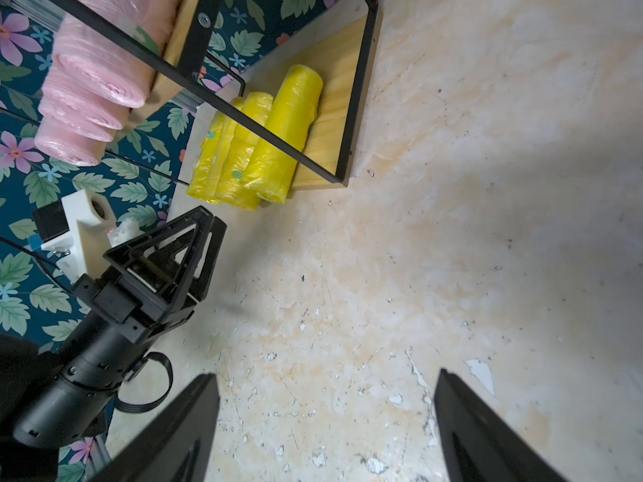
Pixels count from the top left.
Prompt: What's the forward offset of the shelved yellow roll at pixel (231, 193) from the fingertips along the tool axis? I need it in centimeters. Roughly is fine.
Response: Around 26 cm to go.

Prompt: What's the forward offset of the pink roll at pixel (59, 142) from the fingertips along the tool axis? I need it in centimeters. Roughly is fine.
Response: Around 21 cm to go.

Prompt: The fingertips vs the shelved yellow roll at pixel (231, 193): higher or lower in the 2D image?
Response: The fingertips are lower in the 2D image.

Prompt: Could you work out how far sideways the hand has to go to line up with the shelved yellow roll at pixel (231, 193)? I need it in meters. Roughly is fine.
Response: 0.11 m left, more or less.

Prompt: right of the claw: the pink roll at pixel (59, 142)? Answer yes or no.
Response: No

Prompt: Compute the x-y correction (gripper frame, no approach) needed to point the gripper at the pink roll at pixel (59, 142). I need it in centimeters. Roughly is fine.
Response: You'd move 25 cm left and 4 cm up.

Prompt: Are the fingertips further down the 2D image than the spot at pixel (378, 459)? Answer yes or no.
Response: No.

